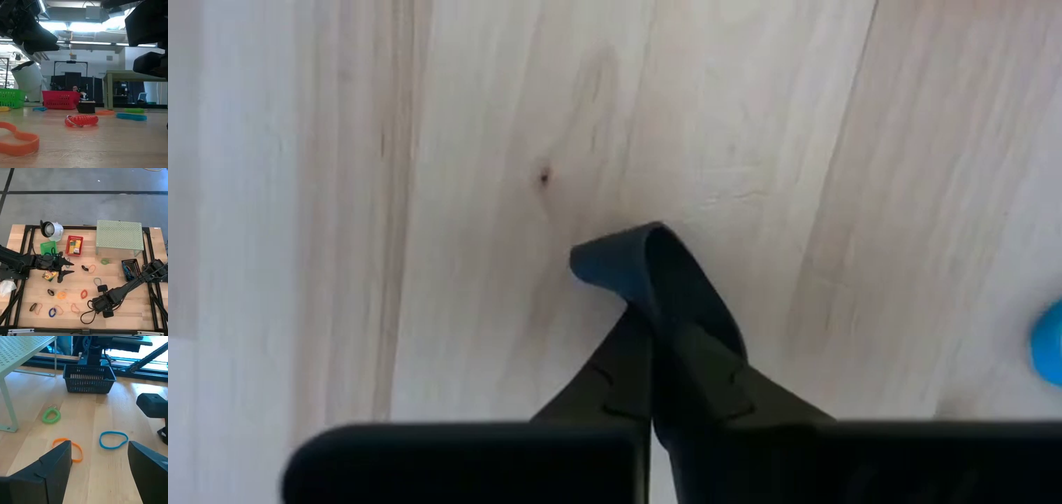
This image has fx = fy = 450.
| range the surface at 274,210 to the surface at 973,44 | 16 cm |
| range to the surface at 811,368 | 11 cm |
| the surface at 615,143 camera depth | 10 cm |
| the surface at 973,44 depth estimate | 10 cm |
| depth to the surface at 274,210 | 10 cm |
